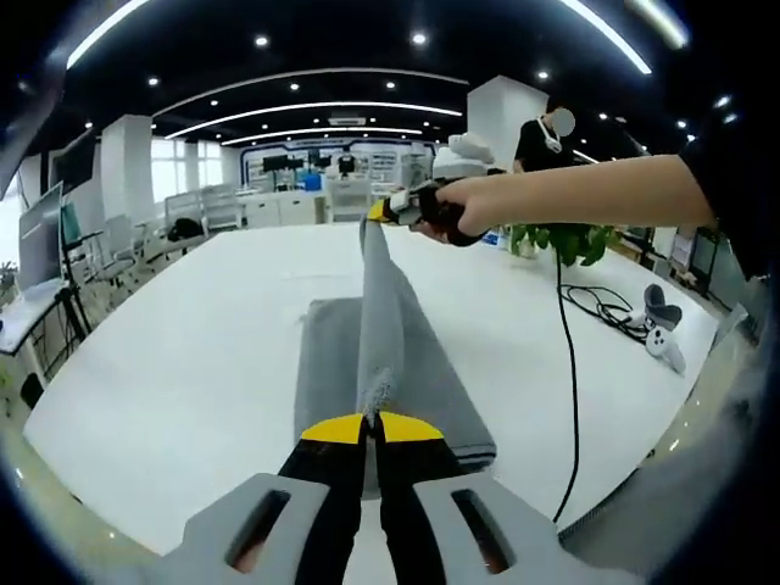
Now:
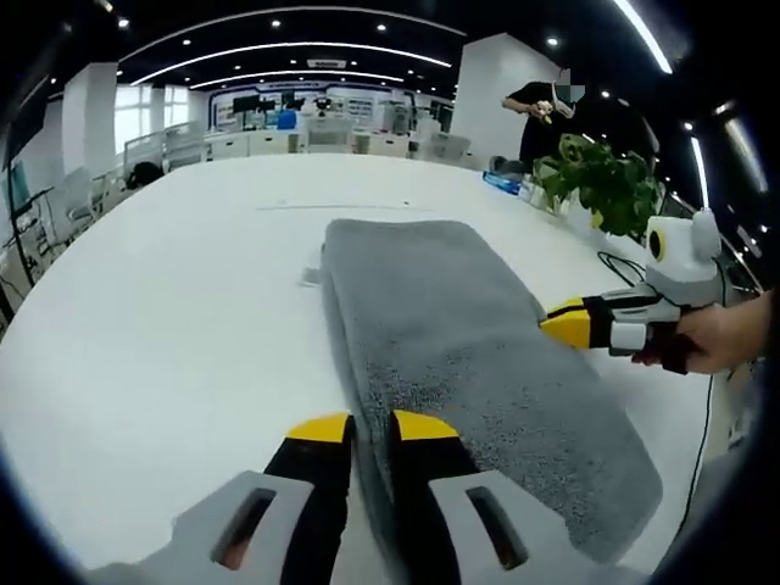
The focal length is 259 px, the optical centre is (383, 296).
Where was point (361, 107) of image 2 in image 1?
[385, 162]
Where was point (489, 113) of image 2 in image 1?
[499, 159]
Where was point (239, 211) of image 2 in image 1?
[267, 279]
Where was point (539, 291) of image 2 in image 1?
[449, 325]
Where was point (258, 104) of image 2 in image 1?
[287, 163]
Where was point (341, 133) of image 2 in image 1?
[362, 196]
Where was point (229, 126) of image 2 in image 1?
[261, 182]
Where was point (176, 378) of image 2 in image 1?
[230, 359]
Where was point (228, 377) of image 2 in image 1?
[255, 359]
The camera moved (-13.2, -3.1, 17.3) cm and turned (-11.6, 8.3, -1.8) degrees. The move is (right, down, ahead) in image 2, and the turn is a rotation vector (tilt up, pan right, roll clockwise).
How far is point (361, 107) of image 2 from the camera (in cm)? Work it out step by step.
Same point in image 1: (385, 162)
Lens distortion: too large to triangulate
Depth ~ 482.4 cm
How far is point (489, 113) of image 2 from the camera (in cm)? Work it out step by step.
Same point in image 1: (499, 159)
Lens distortion: too large to triangulate
Depth ~ 256.4 cm
